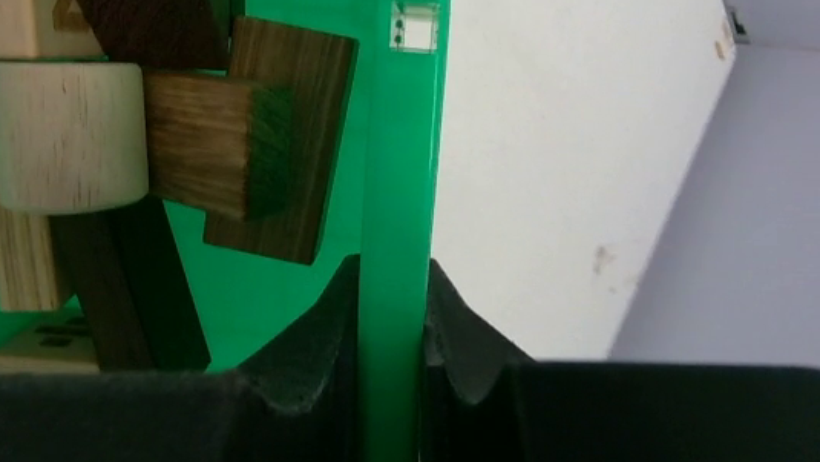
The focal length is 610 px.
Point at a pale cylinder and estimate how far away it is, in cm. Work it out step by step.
Pixel: (65, 132)
Edge pixels: (63, 63), (72, 212)
Apparent span = √((72 − 63)² + (212 − 63)²) = 149 px
Physical span ≈ 3.2 cm
Depth = focal length × physical span / apparent span = 610 × 3.2 / 149 = 13.1 cm
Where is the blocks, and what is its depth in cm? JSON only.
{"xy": [224, 132], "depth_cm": 14.1}
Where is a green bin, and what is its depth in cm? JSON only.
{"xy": [408, 34], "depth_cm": 8.7}
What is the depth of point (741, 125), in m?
0.527
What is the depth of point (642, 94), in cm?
41.6
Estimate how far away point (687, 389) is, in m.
0.034
